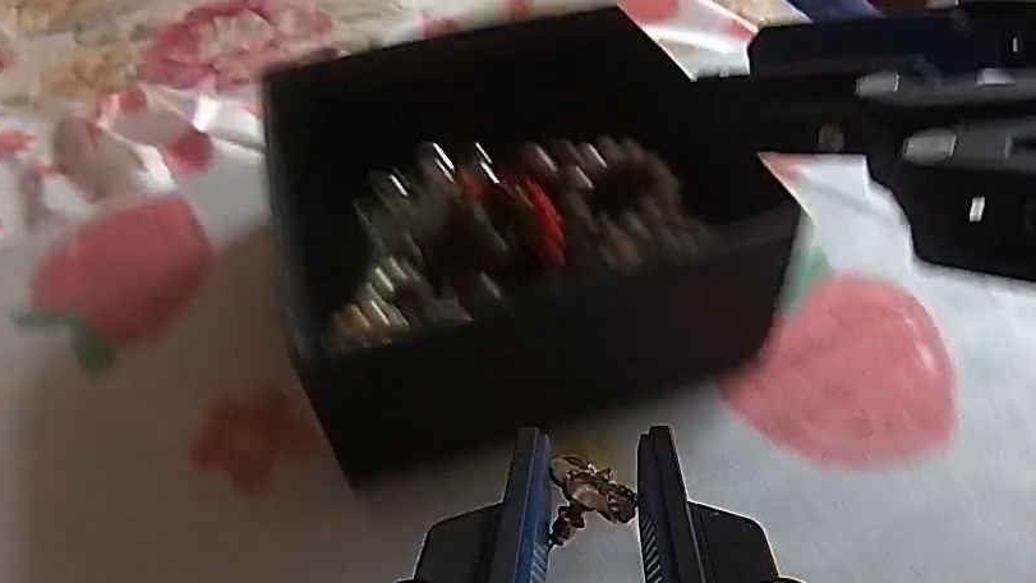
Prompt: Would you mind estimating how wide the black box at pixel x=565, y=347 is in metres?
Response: 0.128

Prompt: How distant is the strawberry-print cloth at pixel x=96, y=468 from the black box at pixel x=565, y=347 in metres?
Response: 0.145

